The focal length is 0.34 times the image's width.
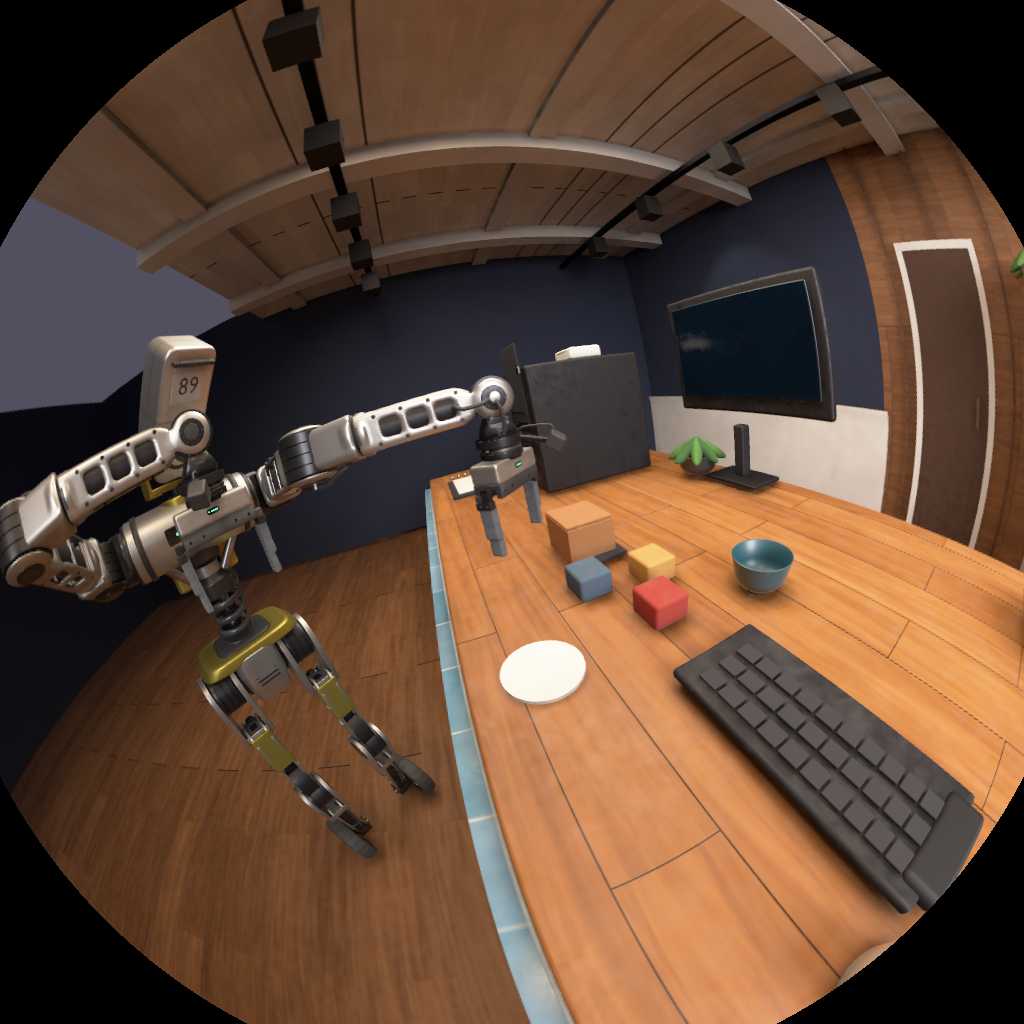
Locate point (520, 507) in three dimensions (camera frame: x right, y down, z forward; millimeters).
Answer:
(35, -18, 1425)

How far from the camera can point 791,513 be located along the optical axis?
83.9 centimetres

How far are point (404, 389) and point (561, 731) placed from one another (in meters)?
3.727

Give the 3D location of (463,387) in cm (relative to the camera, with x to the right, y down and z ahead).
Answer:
(-54.1, -138.9, 368.5)

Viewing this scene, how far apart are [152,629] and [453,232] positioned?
227.15 inches

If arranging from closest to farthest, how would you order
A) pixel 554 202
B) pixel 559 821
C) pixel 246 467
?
pixel 559 821 < pixel 554 202 < pixel 246 467

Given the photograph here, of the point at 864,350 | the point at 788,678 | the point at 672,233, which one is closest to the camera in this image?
the point at 788,678

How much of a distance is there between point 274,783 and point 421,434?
1.805 meters

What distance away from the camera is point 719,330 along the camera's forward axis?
105.0 centimetres

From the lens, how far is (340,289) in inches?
117.50

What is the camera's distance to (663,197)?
2008mm

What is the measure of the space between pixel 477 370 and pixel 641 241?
8.040ft

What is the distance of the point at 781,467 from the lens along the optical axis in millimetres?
2549

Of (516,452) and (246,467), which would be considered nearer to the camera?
(516,452)

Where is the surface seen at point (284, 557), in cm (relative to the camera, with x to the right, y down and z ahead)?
(-281.2, 56.2, 363.7)

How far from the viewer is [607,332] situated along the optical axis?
3.900 metres

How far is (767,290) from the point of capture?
0.763 m

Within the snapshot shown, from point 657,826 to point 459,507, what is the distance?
1.462m

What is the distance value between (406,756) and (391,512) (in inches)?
118.16

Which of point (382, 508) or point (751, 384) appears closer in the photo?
point (751, 384)

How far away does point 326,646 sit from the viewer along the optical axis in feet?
6.852

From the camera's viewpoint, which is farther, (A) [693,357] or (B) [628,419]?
(B) [628,419]

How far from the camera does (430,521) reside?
1.697 meters
